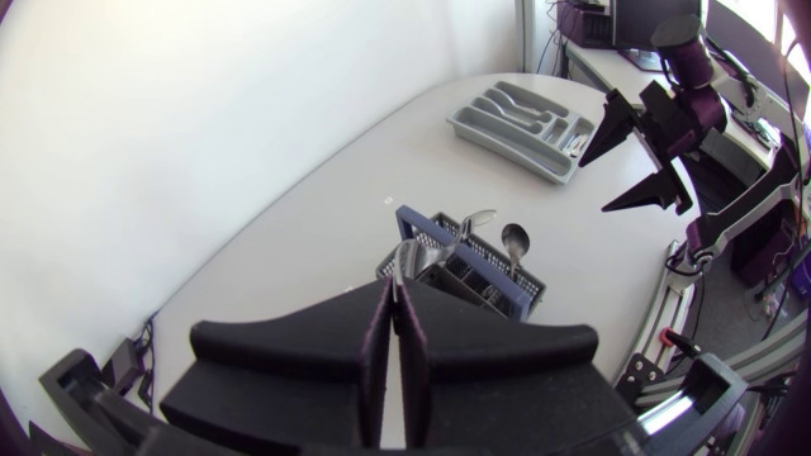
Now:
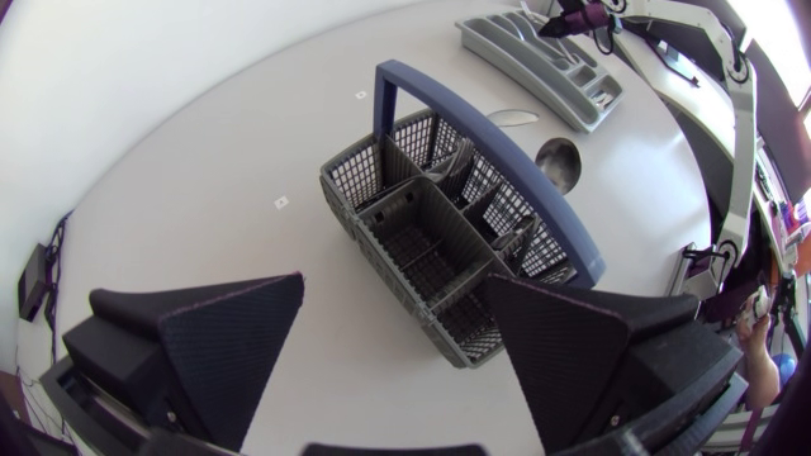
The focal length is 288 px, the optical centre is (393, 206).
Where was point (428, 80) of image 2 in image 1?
[424, 219]
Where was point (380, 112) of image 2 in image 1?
[404, 233]
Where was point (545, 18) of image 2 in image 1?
[520, 75]
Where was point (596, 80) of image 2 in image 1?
[568, 129]
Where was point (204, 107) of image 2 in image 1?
[267, 224]
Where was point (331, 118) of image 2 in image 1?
[370, 223]
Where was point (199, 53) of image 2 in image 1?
[253, 182]
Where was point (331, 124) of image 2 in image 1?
[371, 228]
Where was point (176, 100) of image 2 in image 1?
[241, 220]
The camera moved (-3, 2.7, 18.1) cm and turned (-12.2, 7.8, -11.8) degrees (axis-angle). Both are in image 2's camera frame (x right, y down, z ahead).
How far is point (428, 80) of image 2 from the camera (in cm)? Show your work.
Same point in image 1: (424, 219)
Lens distortion: too large to triangulate
Depth by eye ≈ 17.8 cm
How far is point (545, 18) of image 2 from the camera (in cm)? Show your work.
Same point in image 1: (520, 75)
Lens distortion: too large to triangulate
Depth by eye ≈ 69.1 cm
